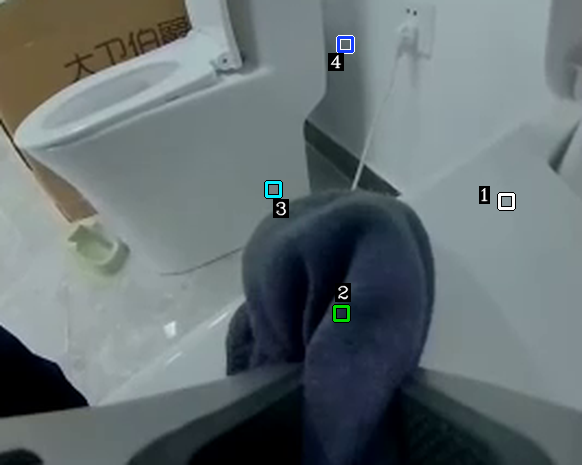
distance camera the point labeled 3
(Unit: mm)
714mm
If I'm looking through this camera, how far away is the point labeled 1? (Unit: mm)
127mm
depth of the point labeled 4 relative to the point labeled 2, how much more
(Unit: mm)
525mm
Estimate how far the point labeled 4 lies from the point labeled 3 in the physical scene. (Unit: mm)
347mm
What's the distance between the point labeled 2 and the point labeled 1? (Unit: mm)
95mm
